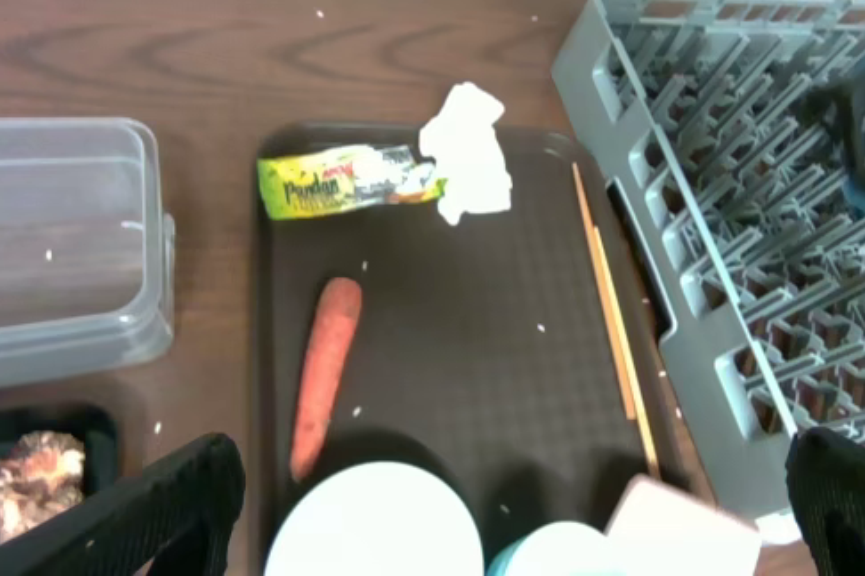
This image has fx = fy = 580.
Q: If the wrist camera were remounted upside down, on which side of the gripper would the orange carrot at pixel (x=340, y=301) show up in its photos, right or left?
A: right
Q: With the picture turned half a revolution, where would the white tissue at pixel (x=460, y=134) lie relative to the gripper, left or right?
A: right
